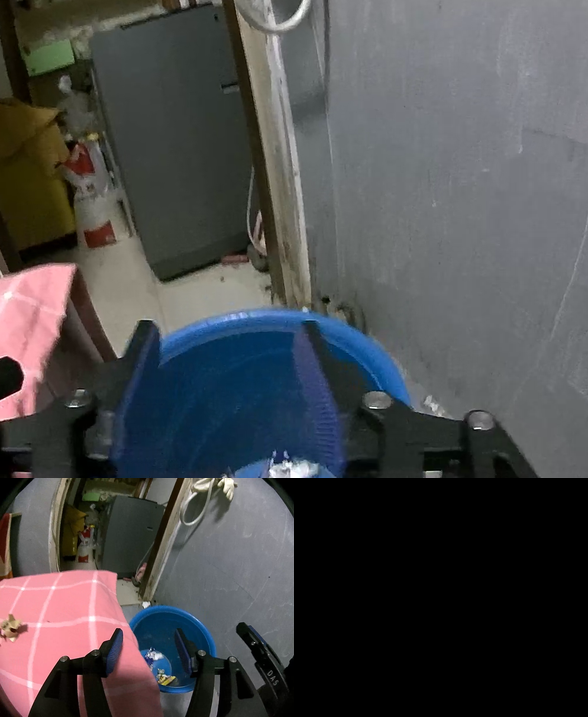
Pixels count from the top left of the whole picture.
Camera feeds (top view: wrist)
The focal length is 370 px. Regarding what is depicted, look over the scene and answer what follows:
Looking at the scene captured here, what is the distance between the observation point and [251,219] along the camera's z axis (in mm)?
1224

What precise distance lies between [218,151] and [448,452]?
1.119m

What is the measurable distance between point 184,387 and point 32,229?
1515 mm

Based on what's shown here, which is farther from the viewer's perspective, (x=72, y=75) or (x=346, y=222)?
(x=72, y=75)

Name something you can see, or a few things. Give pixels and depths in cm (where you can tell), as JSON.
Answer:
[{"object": "open doorway", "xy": [84, 77]}, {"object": "blue basin", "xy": [379, 376], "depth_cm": 28.7}]

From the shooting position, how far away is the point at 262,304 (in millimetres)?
1070

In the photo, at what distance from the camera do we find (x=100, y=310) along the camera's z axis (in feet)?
3.612

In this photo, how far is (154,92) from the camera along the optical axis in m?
0.940

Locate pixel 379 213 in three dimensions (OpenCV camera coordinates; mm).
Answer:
(179, -51, 741)

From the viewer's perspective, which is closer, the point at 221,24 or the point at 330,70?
the point at 330,70

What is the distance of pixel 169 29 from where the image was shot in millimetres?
894

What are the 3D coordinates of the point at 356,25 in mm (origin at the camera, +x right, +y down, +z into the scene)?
(134, -388, 585)

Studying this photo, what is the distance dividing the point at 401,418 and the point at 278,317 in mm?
290

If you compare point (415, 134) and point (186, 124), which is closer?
point (415, 134)

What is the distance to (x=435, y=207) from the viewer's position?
584mm

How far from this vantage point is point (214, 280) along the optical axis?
1202 mm

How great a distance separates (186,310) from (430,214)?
0.788 meters

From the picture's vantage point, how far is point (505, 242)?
0.462 metres
